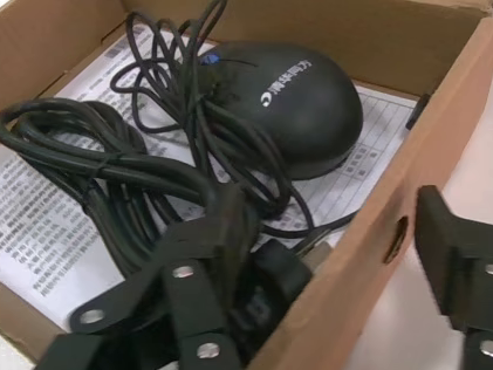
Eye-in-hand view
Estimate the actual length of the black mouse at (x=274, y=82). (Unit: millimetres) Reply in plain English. It's 76 mm long.
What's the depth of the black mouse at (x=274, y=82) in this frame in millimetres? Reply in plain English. Approximately 217 mm.
